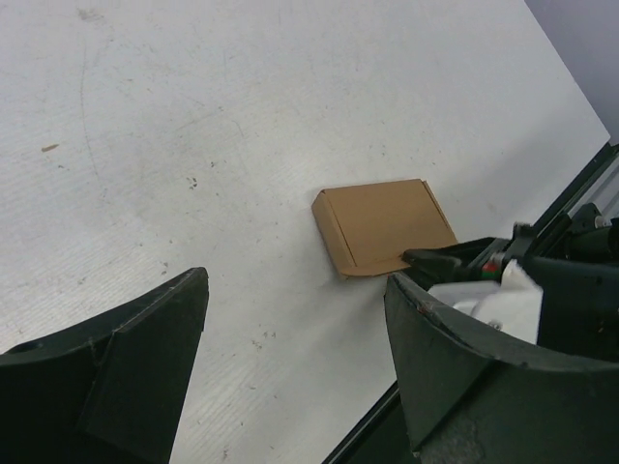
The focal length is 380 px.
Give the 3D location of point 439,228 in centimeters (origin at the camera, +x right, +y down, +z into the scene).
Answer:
(13.5, -0.8, 38.9)

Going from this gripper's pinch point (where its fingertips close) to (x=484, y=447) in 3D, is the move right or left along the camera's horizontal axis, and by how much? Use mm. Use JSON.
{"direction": "right", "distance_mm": 37}

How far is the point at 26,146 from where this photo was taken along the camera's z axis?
28.9 cm

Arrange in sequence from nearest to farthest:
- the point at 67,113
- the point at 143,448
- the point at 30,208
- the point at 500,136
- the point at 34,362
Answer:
the point at 34,362 < the point at 143,448 < the point at 30,208 < the point at 67,113 < the point at 500,136

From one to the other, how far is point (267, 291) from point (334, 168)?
0.480 ft

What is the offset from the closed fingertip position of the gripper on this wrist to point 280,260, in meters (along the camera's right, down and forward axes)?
(-0.020, 0.005, 0.202)

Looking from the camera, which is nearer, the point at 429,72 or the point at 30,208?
the point at 30,208

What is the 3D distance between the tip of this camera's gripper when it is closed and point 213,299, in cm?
19.0

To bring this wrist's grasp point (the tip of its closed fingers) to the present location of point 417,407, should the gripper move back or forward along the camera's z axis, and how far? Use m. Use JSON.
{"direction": "back", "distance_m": 0.047}

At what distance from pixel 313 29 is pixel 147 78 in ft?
0.645

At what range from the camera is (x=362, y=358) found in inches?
14.26

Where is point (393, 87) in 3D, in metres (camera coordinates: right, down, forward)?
(0.103, -0.179, 0.454)

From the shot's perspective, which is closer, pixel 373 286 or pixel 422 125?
pixel 373 286

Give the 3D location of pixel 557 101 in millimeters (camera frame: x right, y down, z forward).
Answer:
(391, -212, 588)

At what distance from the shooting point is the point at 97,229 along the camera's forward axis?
0.974ft

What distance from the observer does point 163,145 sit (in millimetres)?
332

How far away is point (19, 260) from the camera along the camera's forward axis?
0.894 feet

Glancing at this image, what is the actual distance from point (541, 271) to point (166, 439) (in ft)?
0.719

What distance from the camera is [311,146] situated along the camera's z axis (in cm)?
39.1

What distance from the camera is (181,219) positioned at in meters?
0.324

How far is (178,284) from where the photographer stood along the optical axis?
122 mm

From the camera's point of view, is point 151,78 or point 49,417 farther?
point 151,78

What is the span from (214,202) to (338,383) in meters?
0.200

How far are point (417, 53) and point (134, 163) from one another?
14.69 inches

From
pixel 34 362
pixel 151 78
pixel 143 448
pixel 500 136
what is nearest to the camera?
pixel 34 362

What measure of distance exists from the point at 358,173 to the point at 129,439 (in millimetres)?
353

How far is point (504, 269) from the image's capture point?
0.715ft
